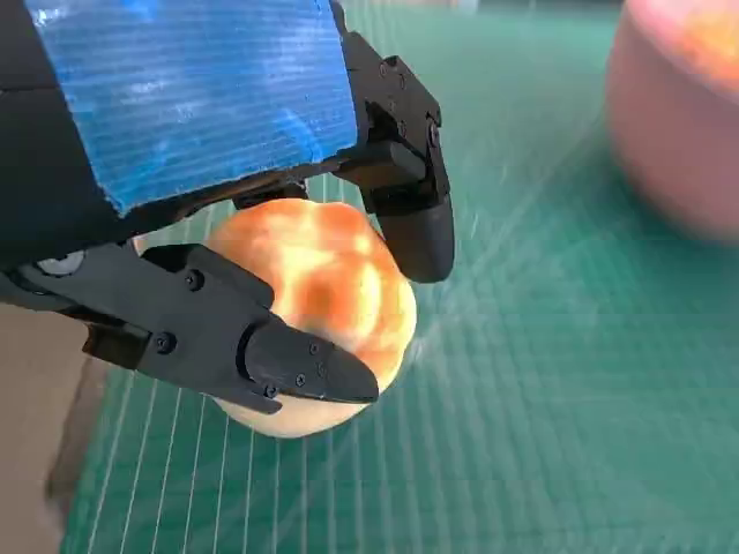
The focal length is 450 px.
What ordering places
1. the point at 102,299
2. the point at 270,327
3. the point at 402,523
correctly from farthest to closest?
the point at 402,523 → the point at 270,327 → the point at 102,299

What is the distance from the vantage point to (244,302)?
0.091 metres

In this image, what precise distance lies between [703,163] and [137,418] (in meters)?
0.249

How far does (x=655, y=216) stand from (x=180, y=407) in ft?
0.919

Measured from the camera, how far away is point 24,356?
0.582 feet

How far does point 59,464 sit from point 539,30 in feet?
1.524

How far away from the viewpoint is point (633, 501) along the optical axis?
0.564 feet

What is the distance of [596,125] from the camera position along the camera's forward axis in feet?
1.065

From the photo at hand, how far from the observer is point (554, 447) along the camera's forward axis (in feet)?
0.594

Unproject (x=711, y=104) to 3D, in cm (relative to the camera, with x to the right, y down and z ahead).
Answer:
(13.3, -6.8, 17.3)

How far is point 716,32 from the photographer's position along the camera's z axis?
25.8 centimetres

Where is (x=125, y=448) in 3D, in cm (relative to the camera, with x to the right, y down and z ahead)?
(-8.7, 6.0, 16.1)

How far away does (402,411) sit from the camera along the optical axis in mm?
182

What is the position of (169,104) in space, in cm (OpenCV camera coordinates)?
(-2.4, -2.2, 5.5)

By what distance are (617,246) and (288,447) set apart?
0.679 ft

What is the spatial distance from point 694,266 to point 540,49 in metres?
0.235

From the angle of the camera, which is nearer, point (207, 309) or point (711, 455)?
point (207, 309)

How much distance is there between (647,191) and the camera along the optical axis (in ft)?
0.763

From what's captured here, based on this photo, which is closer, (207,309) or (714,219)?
(207,309)

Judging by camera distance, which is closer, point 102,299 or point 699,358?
point 102,299

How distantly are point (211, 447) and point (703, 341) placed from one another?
23.2cm

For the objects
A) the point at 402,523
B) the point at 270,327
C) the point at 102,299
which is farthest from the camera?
the point at 402,523

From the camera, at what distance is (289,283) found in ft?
0.420
